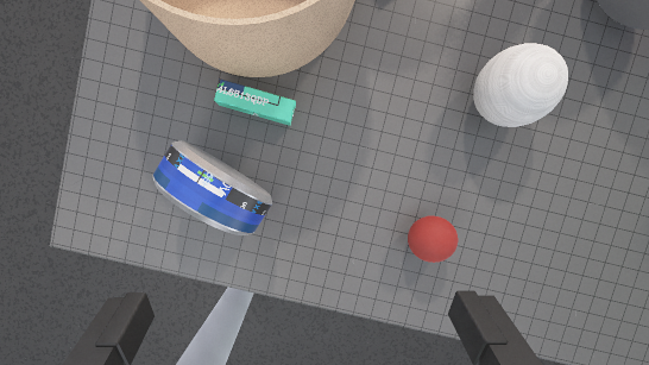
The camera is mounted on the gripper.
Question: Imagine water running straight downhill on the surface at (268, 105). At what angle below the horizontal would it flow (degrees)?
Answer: 0

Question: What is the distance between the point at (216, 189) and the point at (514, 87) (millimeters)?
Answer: 221

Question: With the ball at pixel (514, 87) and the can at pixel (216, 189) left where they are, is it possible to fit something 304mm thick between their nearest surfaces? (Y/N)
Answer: N

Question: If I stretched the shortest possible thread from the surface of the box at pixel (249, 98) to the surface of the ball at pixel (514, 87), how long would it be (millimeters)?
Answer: 145

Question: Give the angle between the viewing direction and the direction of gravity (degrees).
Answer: 5

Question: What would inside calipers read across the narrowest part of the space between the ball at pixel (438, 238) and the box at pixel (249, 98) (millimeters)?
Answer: 137

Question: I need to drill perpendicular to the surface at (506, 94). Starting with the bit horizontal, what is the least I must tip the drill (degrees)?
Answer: 39

